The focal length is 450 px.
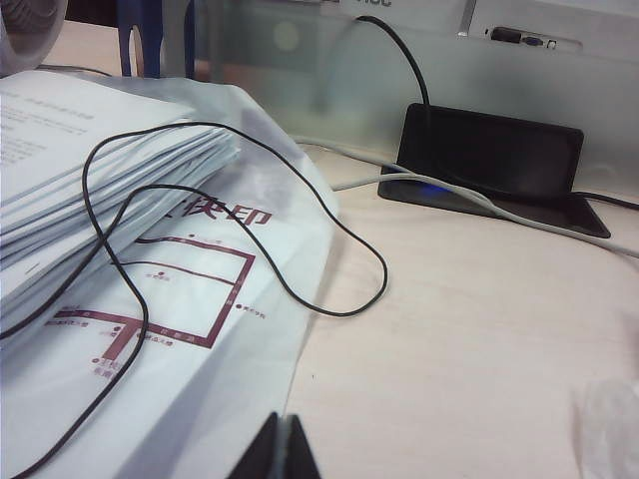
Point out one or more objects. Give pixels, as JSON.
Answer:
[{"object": "thin black wire", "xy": [252, 237]}]

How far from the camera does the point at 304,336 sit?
1.052ft

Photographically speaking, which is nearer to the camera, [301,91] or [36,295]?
[36,295]

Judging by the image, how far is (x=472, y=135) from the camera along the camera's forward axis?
1.930 feet

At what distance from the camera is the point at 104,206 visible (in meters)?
0.31

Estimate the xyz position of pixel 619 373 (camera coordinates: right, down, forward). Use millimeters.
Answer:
(210, 96, 327)

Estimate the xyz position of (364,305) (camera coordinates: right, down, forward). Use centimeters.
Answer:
(2.9, 5.1, 35.5)

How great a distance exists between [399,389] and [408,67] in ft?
1.45

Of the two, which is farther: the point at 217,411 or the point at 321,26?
the point at 321,26

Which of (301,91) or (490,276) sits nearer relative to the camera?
(490,276)

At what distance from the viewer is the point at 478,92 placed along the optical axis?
1.949ft

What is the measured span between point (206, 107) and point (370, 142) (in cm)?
25.6

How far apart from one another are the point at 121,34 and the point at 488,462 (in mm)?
551

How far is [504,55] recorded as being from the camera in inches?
22.34

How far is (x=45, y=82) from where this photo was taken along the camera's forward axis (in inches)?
17.79

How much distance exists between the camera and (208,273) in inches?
12.77

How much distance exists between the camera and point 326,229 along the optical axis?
402 millimetres

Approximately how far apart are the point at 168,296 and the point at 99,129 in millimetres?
175
